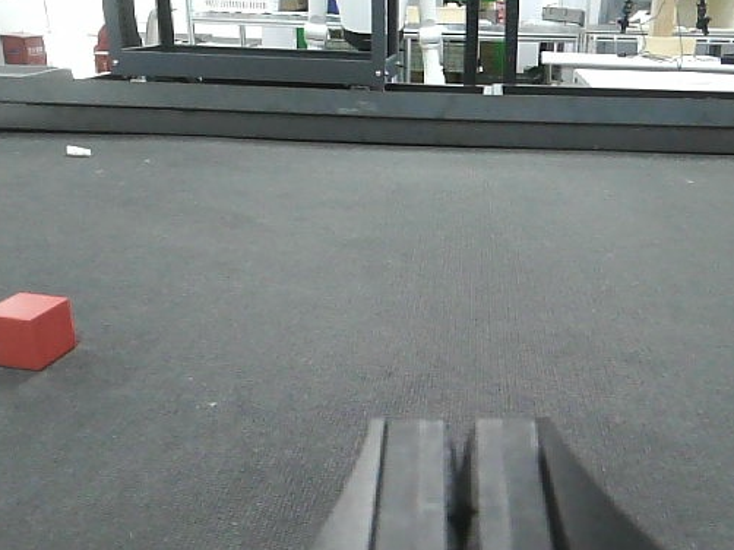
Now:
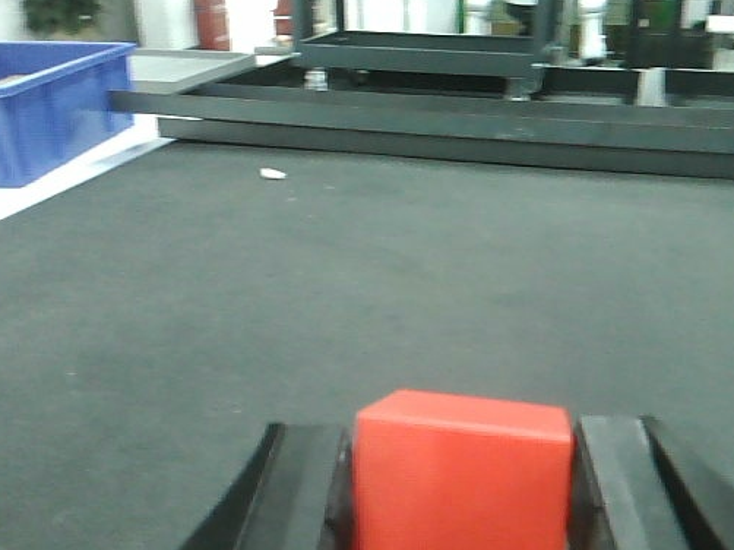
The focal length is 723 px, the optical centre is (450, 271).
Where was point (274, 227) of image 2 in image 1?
[74, 194]
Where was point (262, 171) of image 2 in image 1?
[65, 150]
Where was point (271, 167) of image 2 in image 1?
[76, 146]
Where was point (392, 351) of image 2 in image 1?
[219, 292]
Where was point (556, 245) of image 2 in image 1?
[408, 200]
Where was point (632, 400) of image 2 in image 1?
[501, 316]
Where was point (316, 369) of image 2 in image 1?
[119, 312]
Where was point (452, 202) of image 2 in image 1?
[292, 171]
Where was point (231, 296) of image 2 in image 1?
[11, 253]
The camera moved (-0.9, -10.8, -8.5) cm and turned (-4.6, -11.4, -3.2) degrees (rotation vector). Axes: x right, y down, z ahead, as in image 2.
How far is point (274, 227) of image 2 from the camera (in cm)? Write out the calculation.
Match in image 1: (74, 194)
Lens distortion: small
Without the rotation = (74, 194) rotated by (4.6, 11.4, 3.2) degrees = (244, 127)
Parallax in y = 127 − 227 = -100 px
Pixels from centre = 127 − 271 = -144 px
Depth = (focal length × move down − pixels from centre × move ahead) ÷ parallax = (723 × (-10.8) − (-144) × (-8.5)) ÷ (-100) = (-7808.4 − 1224) ÷ (-100) = -9032.4 ÷ (-100) = 90.3 cm
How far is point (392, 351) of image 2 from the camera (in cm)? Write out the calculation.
Match in image 1: (219, 292)
Lens distortion: small
Without the rotation = (219, 292) rotated by (4.6, 11.4, 3.2) degrees = (371, 226)
Parallax in y = 226 − 351 = -125 px
Pixels from centre = 226 − 271 = -45 px
Depth = (focal length × move down − pixels from centre × move ahead) ÷ parallax = (723 × (-10.8) − (-45) × (-8.5)) ÷ (-125) = (-7808.4 − 382.5) ÷ (-125) = -8190.9 ÷ (-125) = 65.5 cm
